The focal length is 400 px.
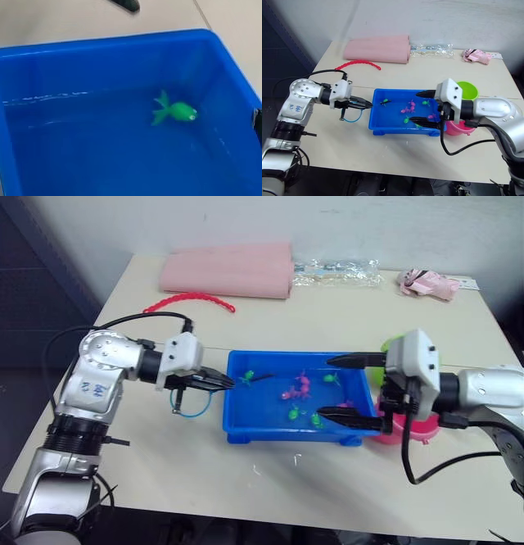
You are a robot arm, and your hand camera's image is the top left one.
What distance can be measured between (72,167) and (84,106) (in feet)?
0.187

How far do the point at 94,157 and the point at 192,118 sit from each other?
9.2cm

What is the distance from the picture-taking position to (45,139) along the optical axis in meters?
0.308

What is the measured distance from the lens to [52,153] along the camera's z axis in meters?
0.302

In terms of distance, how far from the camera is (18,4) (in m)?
0.409

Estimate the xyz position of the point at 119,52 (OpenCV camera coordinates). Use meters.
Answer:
(-0.010, -0.036, 0.311)

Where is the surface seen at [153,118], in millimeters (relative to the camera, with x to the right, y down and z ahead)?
(18, 17, 343)

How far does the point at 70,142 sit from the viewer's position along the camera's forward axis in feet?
1.022

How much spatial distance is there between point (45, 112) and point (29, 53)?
0.061 meters

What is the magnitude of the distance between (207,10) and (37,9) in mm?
204

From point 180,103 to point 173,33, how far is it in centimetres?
6.2

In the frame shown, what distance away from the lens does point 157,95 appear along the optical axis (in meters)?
0.357

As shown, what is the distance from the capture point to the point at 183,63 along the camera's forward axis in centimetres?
34.8

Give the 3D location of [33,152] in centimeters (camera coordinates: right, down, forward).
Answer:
(-7.5, 4.2, 30.0)

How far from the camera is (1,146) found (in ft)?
0.761

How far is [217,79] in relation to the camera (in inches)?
12.98

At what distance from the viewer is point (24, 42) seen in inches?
14.86
